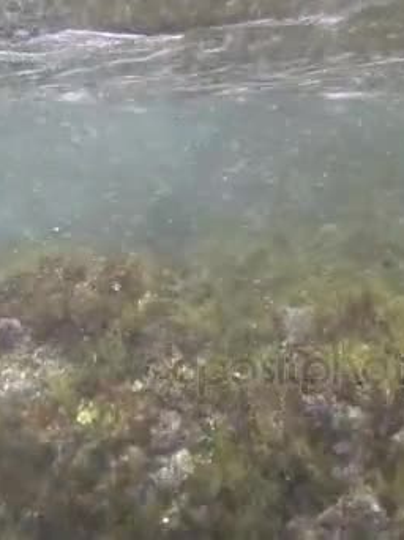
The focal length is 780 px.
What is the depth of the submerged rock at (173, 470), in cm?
504.3
